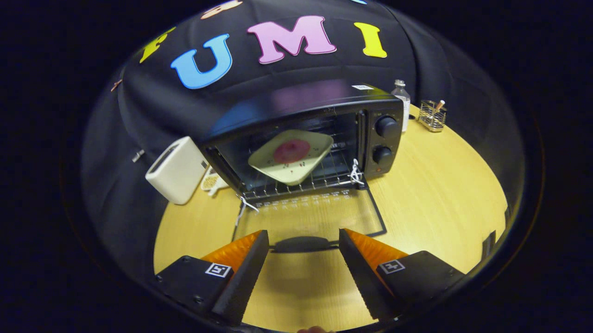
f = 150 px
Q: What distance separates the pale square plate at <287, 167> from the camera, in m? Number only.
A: 0.244
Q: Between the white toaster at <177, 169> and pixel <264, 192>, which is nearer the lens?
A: pixel <264, 192>
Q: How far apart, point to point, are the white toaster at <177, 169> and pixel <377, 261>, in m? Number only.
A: 0.487
